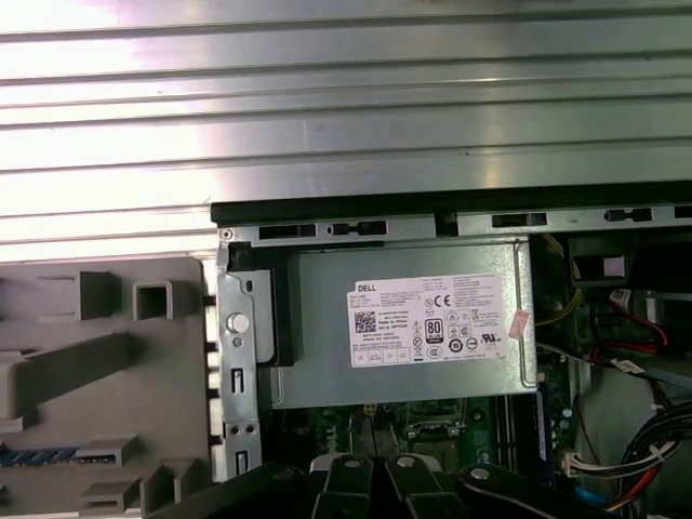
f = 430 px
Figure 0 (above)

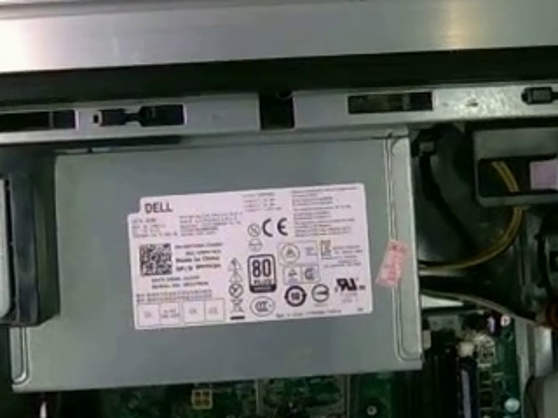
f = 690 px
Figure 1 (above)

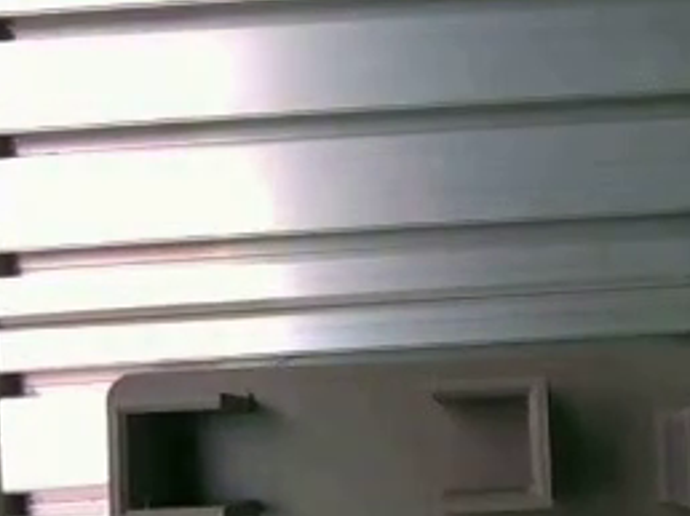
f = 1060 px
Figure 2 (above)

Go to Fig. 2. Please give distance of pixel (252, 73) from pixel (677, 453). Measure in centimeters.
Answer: 18.9 centimeters
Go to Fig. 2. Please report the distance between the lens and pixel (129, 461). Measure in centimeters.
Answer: Depth: 31.4 centimeters.
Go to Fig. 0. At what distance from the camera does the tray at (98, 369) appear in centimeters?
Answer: Close to 31.7 centimeters.
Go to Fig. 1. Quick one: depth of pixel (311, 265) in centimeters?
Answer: Close to 22.8 centimeters.
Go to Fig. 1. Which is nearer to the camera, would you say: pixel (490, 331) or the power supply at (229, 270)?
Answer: The power supply at (229, 270) is in front.
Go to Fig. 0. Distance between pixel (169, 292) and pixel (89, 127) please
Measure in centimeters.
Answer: It's about 17.6 centimeters.
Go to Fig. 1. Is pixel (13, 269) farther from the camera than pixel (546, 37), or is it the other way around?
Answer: Pixel (546, 37), by depth.
